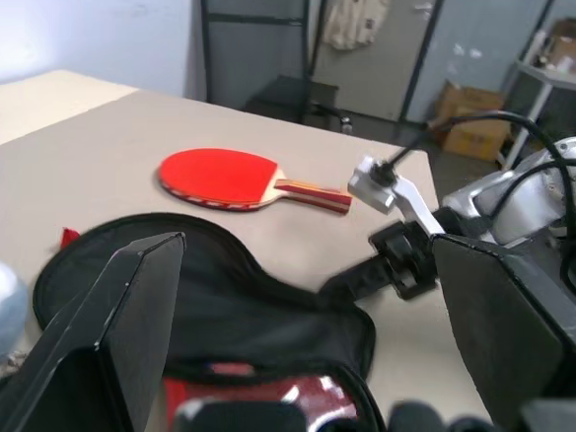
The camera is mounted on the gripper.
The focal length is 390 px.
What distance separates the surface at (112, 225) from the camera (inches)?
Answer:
15.1 in
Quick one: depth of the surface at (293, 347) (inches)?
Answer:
11.6 in
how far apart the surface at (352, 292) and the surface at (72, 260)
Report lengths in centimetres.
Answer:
24.2 cm
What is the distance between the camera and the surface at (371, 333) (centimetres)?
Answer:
32.4 cm
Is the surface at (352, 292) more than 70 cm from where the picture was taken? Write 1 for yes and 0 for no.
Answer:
0
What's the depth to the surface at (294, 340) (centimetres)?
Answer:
30.0 cm
